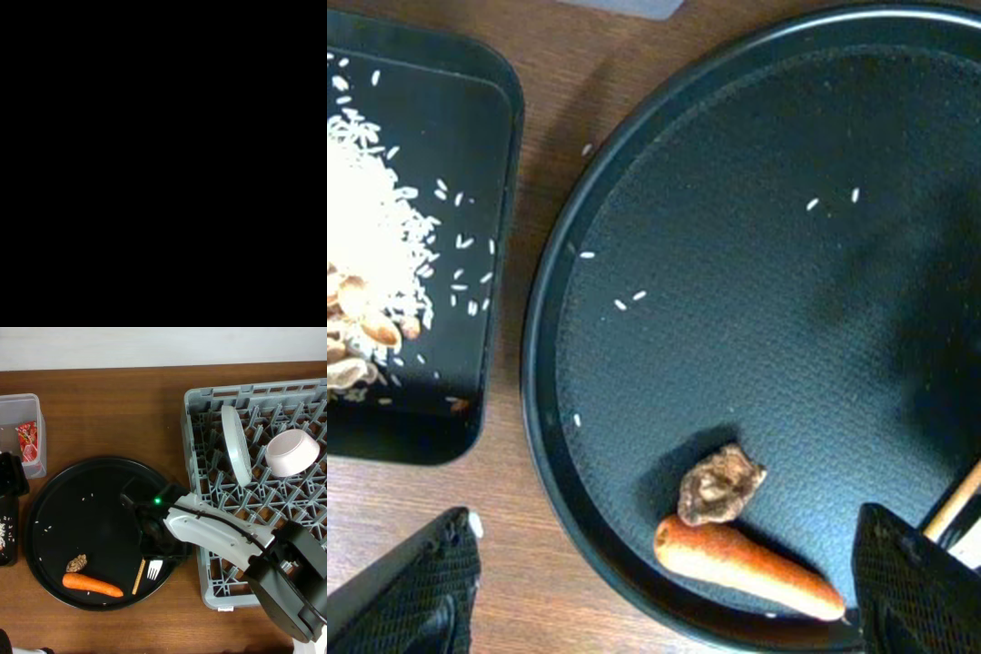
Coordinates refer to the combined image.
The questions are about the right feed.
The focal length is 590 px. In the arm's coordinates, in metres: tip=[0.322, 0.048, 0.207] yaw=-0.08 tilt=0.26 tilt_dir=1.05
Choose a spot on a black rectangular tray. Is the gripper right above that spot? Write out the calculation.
Black rectangular tray: at (478, 109)
Where the gripper would land: (622, 301)
Offset right in the picture: about -0.066 m
Offset up in the picture: about 0.091 m
Picture right, in the arm's axes = (cos(yaw), sin(yaw)) = (cos(-0.08), sin(-0.08)) = (0.997, -0.080)
Picture up, in the arm's axes = (-sin(yaw), cos(yaw)) = (0.080, 0.997)
Move = offset right * picture right + offset up * picture up = -0.066 * (0.997, -0.080) + 0.091 * (0.080, 0.997) = (-0.059, 0.096) m
Target = tip + move = (0.322, 0.048) + (-0.059, 0.096) = (0.263, 0.144) m
Distance to move = sqrt((-0.059)^2 + 0.096^2) = 0.113 m
Lined up (within 0.02 m)? 0.113 >= 0.02, so no
